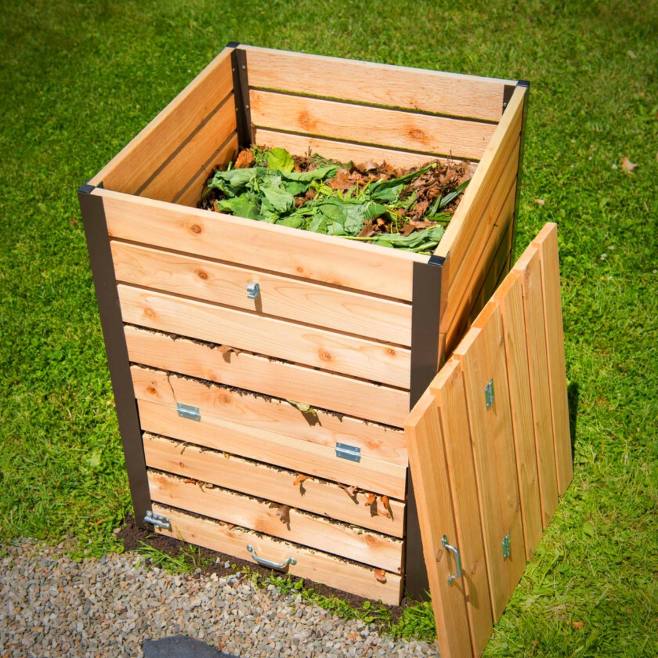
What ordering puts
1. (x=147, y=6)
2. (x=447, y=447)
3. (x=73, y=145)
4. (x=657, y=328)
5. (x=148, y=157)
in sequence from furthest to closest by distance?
(x=147, y=6), (x=73, y=145), (x=657, y=328), (x=148, y=157), (x=447, y=447)

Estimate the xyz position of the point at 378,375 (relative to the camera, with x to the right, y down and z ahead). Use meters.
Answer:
(0.16, 0.15, 2.81)

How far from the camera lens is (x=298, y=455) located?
3.17 metres

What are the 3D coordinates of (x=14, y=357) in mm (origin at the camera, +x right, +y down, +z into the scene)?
(-1653, 152, 4523)

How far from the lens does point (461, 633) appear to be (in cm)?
289

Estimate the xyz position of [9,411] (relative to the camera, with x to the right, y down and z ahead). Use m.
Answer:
(-1.58, 0.41, 4.25)

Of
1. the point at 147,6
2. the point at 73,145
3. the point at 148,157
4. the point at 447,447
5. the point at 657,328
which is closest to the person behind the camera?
the point at 447,447

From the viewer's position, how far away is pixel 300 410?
3049 mm

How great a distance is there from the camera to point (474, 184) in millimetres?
2879

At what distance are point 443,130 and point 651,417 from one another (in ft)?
5.49

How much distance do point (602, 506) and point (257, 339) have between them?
5.79 feet

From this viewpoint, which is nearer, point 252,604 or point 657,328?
point 252,604

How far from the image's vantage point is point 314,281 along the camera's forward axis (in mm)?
2738

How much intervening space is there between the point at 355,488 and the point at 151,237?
117cm

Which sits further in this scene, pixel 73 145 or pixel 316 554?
pixel 73 145

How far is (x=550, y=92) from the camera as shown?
6352mm

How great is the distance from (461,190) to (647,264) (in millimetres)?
2010

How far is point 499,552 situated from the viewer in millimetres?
3137

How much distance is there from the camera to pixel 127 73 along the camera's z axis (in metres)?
6.78

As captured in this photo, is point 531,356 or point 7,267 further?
point 7,267

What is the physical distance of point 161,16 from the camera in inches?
293

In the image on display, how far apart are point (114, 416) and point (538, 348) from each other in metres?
2.12

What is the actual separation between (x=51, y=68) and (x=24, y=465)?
161 inches
